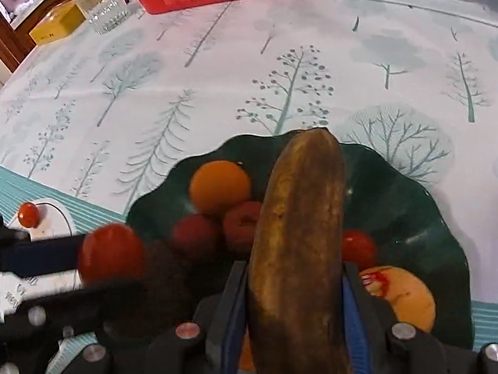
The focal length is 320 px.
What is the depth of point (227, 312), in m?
0.087
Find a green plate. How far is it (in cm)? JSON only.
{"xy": [386, 203], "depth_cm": 19.2}
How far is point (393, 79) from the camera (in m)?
0.266
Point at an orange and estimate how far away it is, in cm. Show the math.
Position in the image: (219, 184)
Endpoints: (192, 202), (244, 171)
Span in the image = √((244 - 192)² + (202 - 171)²) = 61 px
True span ≈ 4.0 cm
Depth = focal length × true span / span in the image = 320 × 4.0 / 61 = 21.0 cm
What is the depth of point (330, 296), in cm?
10.1
